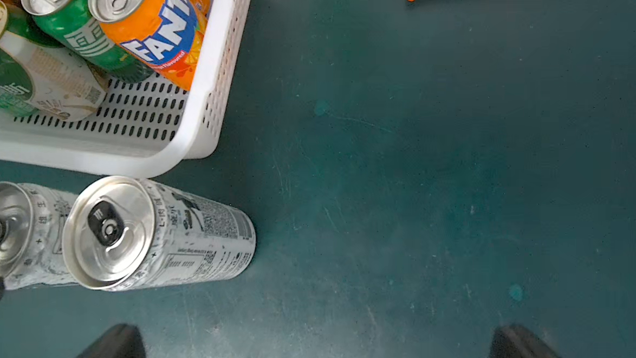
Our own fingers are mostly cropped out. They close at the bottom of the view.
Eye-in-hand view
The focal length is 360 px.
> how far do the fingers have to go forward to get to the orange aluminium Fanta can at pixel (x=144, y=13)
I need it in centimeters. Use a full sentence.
Along the gripper's pointing direction, the orange aluminium Fanta can at pixel (x=144, y=13) lies ahead of the fingertips by 22.1 centimeters.
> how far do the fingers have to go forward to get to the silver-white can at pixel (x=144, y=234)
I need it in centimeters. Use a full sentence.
Along the gripper's pointing direction, the silver-white can at pixel (x=144, y=234) lies ahead of the fingertips by 8.6 centimeters.
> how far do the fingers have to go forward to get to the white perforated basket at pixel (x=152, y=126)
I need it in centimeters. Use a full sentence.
Along the gripper's pointing direction, the white perforated basket at pixel (x=152, y=126) lies ahead of the fingertips by 28.1 centimeters.
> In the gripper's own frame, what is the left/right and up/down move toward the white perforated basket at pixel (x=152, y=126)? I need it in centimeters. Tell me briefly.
Move 16.5 centimeters left and 6.8 centimeters down.
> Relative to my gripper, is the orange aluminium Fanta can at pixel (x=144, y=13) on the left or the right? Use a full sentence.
The orange aluminium Fanta can at pixel (x=144, y=13) is positioned to the gripper's left.
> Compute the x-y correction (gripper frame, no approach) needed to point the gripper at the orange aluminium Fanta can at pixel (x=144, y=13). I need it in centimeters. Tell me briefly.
You'd move 12.5 centimeters left and 4.6 centimeters up.
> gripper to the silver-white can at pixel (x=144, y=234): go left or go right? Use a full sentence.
Relative to the gripper, the silver-white can at pixel (x=144, y=234) is on the left.
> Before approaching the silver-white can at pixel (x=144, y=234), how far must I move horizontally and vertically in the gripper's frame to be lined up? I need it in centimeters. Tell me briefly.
You'd move 8.7 centimeters left and 3.8 centimeters down.
